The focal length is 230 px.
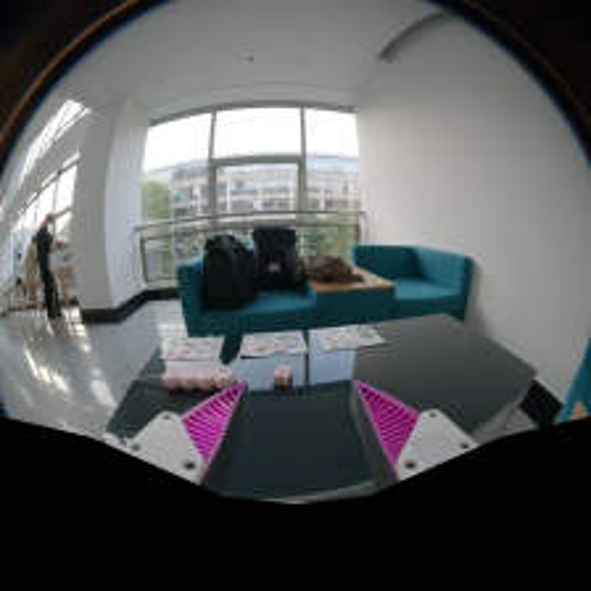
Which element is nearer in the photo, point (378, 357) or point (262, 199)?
point (378, 357)

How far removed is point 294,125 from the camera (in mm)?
2631

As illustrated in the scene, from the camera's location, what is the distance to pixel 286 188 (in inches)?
114.77

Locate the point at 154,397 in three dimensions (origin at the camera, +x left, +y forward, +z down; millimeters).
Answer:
(356, 455, 257)

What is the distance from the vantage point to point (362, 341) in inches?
28.91

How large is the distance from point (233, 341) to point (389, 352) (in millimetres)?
511

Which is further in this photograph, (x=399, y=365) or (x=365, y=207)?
(x=365, y=207)

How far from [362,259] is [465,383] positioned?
4.622ft

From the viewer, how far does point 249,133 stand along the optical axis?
2607 millimetres

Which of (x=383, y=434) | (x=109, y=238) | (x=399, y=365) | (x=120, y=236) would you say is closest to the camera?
(x=383, y=434)

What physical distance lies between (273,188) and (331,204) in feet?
2.700

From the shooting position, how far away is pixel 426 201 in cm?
159.5

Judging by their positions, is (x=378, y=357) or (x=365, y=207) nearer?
(x=378, y=357)

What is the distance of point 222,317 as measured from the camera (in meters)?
1.095

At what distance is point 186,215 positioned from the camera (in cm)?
283.0

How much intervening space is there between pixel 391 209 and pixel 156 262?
3.151 m

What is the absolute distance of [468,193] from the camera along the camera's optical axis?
109.2 cm

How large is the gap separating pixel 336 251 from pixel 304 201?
32.18 inches

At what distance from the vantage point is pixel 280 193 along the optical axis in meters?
2.929

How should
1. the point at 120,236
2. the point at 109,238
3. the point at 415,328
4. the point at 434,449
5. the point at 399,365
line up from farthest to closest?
the point at 120,236
the point at 109,238
the point at 415,328
the point at 399,365
the point at 434,449

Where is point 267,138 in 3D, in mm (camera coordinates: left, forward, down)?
(394, 2660, -2173)

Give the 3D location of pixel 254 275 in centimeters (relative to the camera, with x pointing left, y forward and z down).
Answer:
(24.7, 136.2, -11.4)

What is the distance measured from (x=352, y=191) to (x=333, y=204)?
0.346 m
